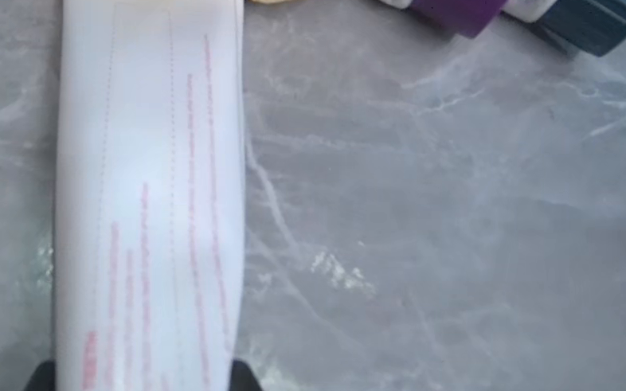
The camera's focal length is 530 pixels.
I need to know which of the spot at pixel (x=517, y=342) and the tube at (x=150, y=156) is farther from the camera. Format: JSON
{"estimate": "spot at pixel (x=517, y=342)"}
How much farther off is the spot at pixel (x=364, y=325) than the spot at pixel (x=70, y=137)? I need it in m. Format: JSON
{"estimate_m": 0.020}
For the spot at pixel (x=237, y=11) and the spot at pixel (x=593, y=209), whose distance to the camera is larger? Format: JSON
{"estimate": "spot at pixel (x=593, y=209)"}
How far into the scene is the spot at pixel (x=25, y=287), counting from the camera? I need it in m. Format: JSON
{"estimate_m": 0.100}
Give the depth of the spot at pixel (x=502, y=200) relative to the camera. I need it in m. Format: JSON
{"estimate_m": 0.159}
